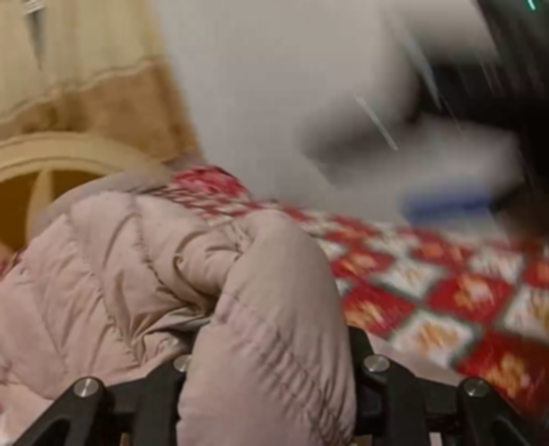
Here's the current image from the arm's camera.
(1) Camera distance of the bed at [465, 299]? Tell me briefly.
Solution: I'd say 0.35 m.
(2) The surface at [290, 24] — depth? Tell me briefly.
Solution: 1.41 m, roughly.
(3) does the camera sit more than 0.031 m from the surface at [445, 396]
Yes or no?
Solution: Yes
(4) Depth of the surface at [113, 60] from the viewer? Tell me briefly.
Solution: It's 1.46 m away.
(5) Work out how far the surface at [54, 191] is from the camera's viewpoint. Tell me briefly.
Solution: Roughly 1.36 m from the viewpoint.
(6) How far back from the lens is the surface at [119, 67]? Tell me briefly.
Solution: It's roughly 1.48 m from the lens.
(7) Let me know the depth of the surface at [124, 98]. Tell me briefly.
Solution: Roughly 1.53 m.
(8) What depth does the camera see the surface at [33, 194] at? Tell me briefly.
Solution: Maybe 1.29 m.
